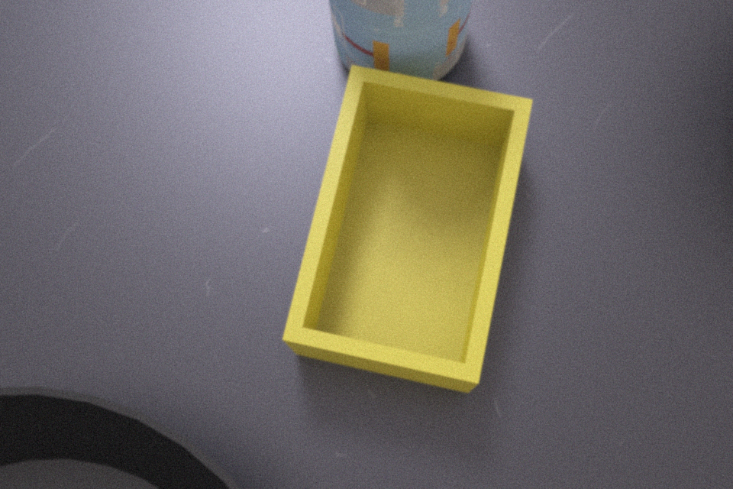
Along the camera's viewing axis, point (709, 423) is 34.7 cm out.
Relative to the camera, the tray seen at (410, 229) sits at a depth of 37.0 cm.
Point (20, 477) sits 34.7 cm from the camera.
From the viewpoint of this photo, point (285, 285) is 36.9 cm away.
